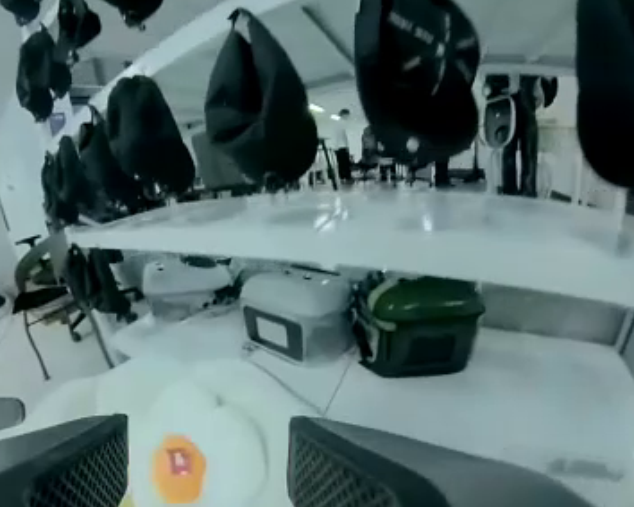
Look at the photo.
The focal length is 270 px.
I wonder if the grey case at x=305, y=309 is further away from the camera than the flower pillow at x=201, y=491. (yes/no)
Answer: yes
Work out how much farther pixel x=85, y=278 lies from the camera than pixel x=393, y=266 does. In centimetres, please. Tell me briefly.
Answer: About 26.8 cm.
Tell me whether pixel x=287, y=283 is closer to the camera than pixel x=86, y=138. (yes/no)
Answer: no
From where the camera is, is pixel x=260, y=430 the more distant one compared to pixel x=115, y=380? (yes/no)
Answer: no
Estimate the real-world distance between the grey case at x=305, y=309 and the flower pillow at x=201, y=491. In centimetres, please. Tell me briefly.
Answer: approx 50.3 cm
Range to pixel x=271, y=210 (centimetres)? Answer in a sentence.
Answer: I'd estimate 65.6 cm.
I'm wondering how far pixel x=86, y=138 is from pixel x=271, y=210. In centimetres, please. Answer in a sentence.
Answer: It comes to 48.6 cm.
